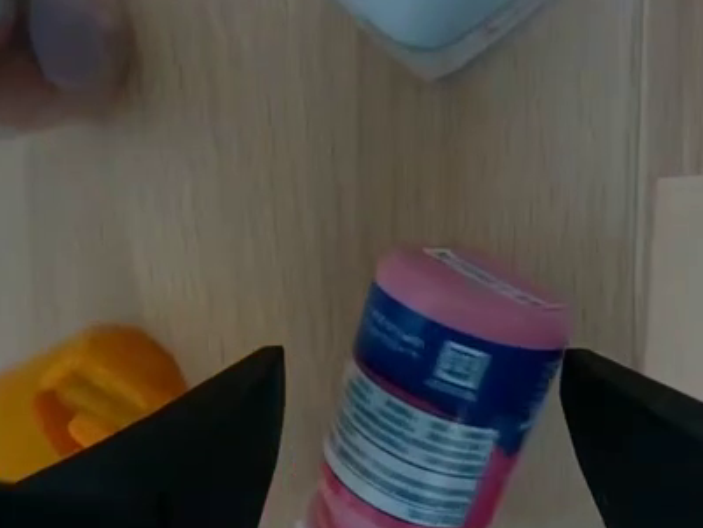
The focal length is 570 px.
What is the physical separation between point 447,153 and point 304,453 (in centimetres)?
8.1

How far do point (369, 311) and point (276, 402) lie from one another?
2.2 cm

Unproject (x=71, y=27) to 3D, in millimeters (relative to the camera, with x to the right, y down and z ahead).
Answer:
(-51, -43, 106)

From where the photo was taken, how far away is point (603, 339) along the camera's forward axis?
12.3 centimetres

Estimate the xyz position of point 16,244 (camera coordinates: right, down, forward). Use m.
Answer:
(-0.082, -0.005, 0.143)

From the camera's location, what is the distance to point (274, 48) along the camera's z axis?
12.3 cm

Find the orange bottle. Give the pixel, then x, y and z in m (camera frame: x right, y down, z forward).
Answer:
(65, 395), at (-0.060, 0.028, 0.123)

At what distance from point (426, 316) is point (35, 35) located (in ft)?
0.265

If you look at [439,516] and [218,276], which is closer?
[439,516]

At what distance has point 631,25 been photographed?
0.110 meters

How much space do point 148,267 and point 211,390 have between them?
6.4cm

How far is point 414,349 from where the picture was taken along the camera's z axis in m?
0.093

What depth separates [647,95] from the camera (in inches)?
9.54

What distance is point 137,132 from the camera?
0.132 m

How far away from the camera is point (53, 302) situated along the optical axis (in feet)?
0.475

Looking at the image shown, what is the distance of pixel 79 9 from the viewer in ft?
0.354

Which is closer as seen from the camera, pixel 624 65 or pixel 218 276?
pixel 624 65

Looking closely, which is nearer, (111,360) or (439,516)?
(439,516)
